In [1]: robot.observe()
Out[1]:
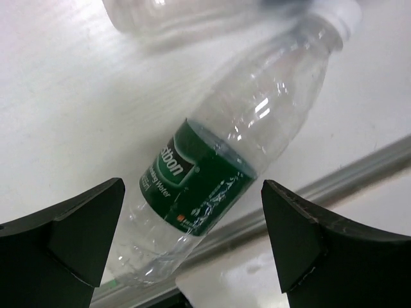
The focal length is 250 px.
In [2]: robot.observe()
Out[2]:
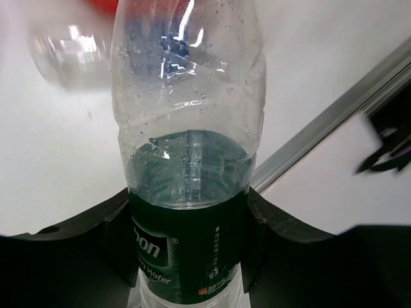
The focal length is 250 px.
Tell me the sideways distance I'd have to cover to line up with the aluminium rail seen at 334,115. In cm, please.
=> 21.5 to the right
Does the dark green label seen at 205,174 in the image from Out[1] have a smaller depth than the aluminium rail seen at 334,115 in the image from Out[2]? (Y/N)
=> Y.
